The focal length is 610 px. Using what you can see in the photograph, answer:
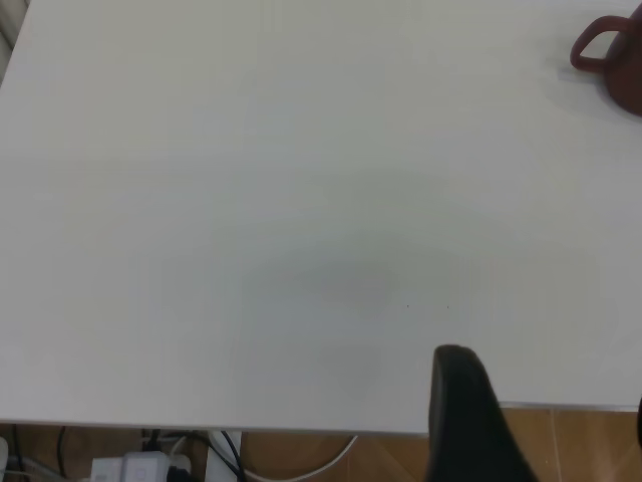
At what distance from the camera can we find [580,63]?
0.569 meters

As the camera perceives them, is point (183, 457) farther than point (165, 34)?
Yes

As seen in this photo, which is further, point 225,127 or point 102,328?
point 225,127

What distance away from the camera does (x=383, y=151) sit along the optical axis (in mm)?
543

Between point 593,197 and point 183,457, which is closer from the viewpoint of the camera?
point 593,197

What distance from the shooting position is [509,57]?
589 mm

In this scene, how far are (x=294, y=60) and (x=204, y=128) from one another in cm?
11.1

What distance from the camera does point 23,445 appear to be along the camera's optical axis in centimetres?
138.3

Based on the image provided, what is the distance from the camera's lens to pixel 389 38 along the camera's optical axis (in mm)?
598

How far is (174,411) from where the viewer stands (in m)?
0.448

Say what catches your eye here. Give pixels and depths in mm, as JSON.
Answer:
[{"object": "power strip", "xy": [131, 467], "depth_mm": 1256}]

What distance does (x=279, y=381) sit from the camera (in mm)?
457

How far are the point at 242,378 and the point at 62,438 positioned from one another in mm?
1123

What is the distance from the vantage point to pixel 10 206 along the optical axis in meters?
0.518

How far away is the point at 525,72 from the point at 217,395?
0.403m

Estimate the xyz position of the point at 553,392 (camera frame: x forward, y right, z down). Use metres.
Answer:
(0.455, 0.165, 0.106)

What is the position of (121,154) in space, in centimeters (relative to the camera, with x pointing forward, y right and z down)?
(53.9, -17.9, -8.2)

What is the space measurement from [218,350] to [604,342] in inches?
11.53
